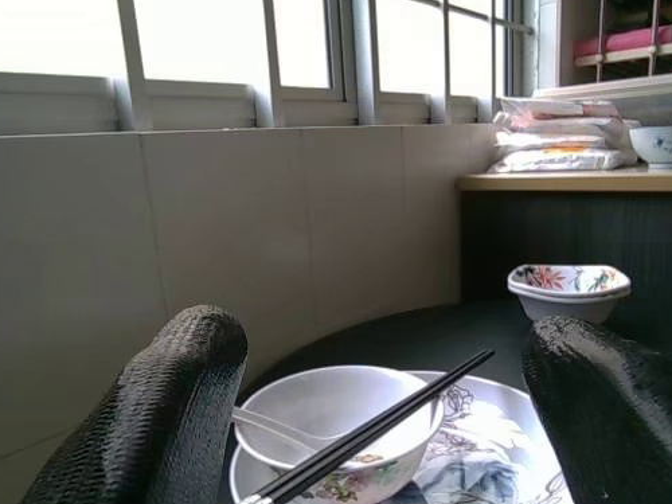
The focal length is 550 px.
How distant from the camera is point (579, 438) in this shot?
80 mm

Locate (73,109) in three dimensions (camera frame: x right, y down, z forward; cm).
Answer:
(-24.4, -13.2, 51.9)

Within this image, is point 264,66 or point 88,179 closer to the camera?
point 88,179

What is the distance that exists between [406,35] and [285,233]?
0.493m

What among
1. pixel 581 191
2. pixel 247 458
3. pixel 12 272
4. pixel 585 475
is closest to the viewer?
pixel 585 475

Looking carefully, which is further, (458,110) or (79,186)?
(458,110)

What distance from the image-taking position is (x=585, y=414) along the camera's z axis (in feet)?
0.260

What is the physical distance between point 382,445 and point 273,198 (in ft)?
1.067

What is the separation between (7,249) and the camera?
1.329 ft

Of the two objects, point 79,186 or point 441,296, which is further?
point 441,296

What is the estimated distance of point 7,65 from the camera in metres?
0.493

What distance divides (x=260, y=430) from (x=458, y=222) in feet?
2.035

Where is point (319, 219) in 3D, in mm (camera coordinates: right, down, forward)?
(-20, -38, 656)

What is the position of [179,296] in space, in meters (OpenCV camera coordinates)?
(-0.146, 0.042, 0.513)

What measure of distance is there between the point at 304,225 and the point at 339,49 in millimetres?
320

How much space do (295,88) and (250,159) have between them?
0.214 metres

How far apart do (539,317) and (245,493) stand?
0.417 metres

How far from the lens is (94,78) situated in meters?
0.535

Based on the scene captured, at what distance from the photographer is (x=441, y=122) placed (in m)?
0.953

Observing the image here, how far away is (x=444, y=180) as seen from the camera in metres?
0.854

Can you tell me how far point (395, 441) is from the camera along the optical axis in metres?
0.346

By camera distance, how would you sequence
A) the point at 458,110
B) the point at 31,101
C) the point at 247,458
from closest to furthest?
the point at 247,458
the point at 31,101
the point at 458,110

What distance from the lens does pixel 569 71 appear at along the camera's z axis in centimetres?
131.5
